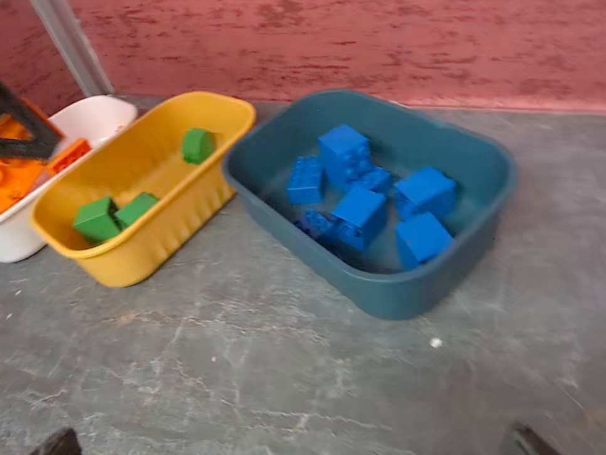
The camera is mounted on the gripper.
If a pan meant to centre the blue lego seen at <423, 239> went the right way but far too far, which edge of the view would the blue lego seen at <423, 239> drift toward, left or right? Left.
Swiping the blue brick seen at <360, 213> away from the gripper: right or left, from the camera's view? Right.
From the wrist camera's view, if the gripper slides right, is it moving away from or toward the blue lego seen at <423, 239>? Toward.
